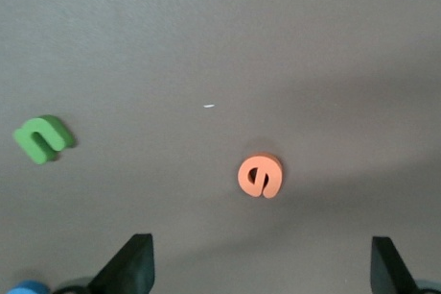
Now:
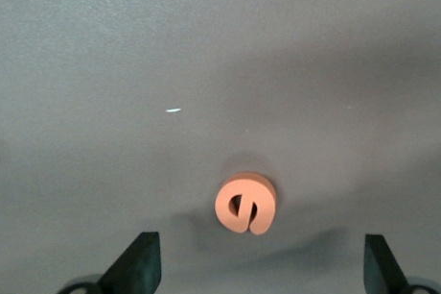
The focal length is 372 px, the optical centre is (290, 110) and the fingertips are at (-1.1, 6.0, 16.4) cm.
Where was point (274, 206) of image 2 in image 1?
[281, 177]
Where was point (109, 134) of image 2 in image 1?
[161, 123]
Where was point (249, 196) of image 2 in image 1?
[263, 169]
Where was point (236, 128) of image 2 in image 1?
[254, 119]
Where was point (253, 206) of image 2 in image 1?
[266, 176]
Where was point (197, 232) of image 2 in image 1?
[223, 196]
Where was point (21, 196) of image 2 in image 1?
[94, 169]
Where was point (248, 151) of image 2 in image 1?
[264, 137]
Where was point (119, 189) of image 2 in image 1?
[166, 164]
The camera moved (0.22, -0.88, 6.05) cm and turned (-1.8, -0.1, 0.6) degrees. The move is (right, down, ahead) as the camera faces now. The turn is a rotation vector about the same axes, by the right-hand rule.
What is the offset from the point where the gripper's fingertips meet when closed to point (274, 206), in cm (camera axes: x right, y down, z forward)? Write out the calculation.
Same point in image 1: (281, 177)
Lens distortion: small
Corrected for the turn = (281, 177) rotated by (1.8, 0.1, -0.6) degrees = (282, 165)
Parallax in y = 165 - 206 = -41 px
Pixels from centre = 165 - 110 = 55 px
Depth = (focal length * move down - pixels from centre * move ahead) / parallax = (372 * (-0.88) - 55 * 6.05) / (-41) = (-327.36 - 332.75) / (-41) = -660.11 / (-41) = 16.1 cm
Right of the camera = (x - centre x) * depth / focal length = (274 - 290) * 16.1 / 372 = -0.7 cm
Down from the camera = (y - centre y) * depth / focal length = (206 - 110) * 16.1 / 372 = 4.2 cm
From the fingertips = (right, down, depth) - fingertips = (-0.7, 4.2, 16.1) - (-1.1, 6.0, 16.4) = (0.4, -1.8, -0.3) cm
If I closed now, would that point be between the fingertips? no
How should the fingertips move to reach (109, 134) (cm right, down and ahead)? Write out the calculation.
Same point in image 1: (161, 123)
Lens distortion: small
Corrected for the turn = (161, 123) rotated by (1.8, 0.1, -0.6) degrees = (162, 113)
Parallax in x = 162 - 109 = 53 px
Pixels from centre = 162 - 290 = -128 px
Depth = (focal length * move right - pixels from centre * move ahead) / parallax = (372 * 0.22 - (-128) * 6.05) / 53 = (81.84 - (-774.4)) / 53 = 856.24 / 53 = 16.2 cm
Right of the camera = (x - centre x) * depth / focal length = (109 - 290) * 16.2 / 372 = -7.9 cm
Down from the camera = (y - centre y) * depth / focal length = (134 - 110) * 16.2 / 372 = 1.0 cm
From the fingertips = (right, down, depth) - fingertips = (-7.9, 1.0, 16.2) - (-1.1, 6.0, 16.4) = (-6.8, -5.0, -0.2) cm
If I closed now, would that point be between the fingertips? no
